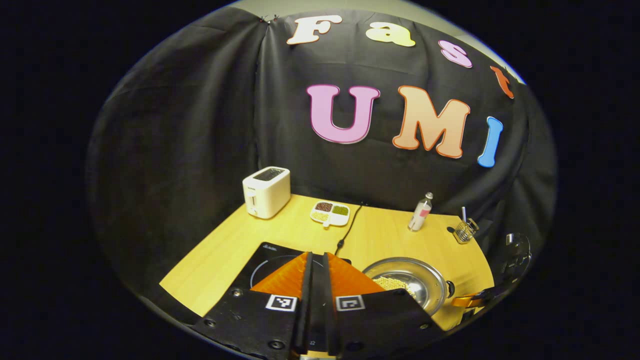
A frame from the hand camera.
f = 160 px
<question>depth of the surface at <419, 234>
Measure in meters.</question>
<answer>It's 0.565m away.</answer>
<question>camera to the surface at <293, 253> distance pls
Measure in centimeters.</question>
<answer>Around 40.5cm.</answer>
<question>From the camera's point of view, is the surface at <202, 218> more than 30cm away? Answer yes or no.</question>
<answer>yes</answer>
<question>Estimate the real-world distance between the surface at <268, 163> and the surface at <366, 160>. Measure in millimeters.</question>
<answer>Estimated: 534mm.</answer>
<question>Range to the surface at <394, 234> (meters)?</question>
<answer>Estimated at 0.574m.</answer>
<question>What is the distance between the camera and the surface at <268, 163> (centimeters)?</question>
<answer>Somewhere near 87.2cm.</answer>
